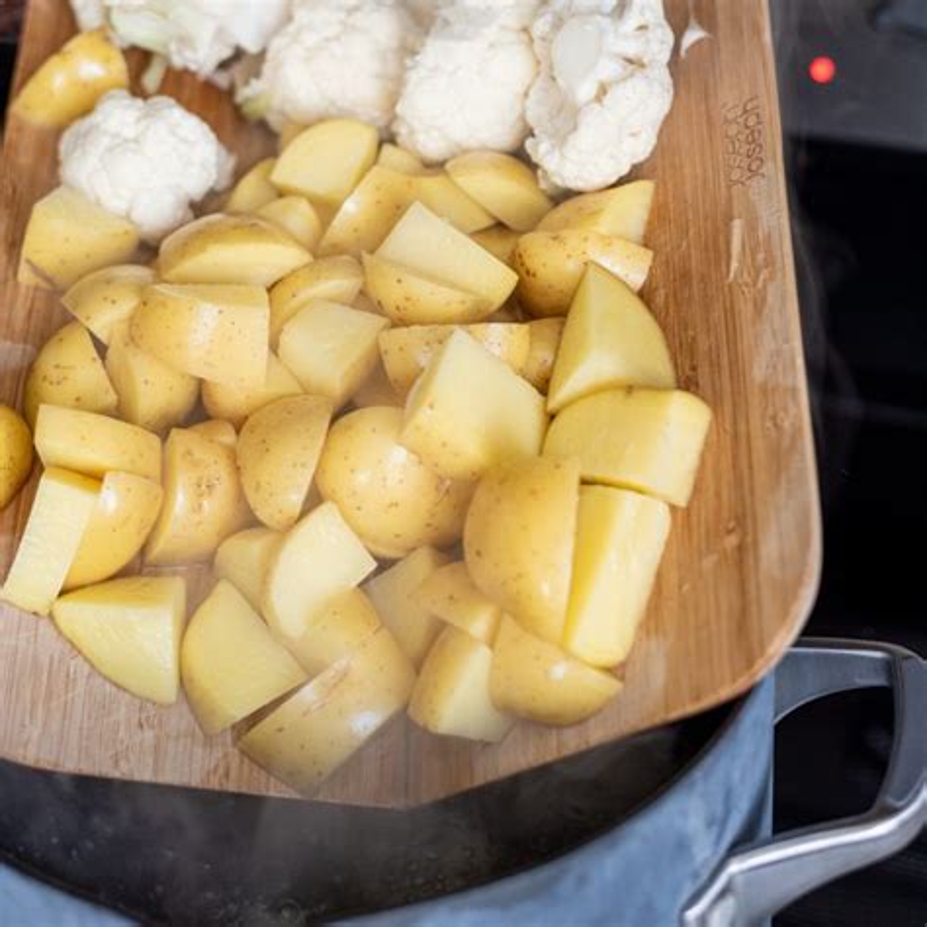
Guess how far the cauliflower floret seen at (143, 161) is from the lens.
Along the camera's viewing axis, the cauliflower floret seen at (143, 161) is 59.8 centimeters out.
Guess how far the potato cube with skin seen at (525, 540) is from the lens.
Along the camera's viewing axis, the potato cube with skin seen at (525, 540) is 49.5 centimeters out.
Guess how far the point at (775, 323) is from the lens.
Along the camera's viewing axis, the point at (775, 323) is 52.9 centimeters out.
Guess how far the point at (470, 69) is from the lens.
Along the camera's viewing axis, the point at (470, 69) is 58.1 centimeters out.
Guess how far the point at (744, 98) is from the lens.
Along the camera's viewing axis, the point at (744, 98) is 57.1 centimeters out.
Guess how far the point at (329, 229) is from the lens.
Along the camera's viewing axis, the point at (329, 229) is 58.6 centimeters out.
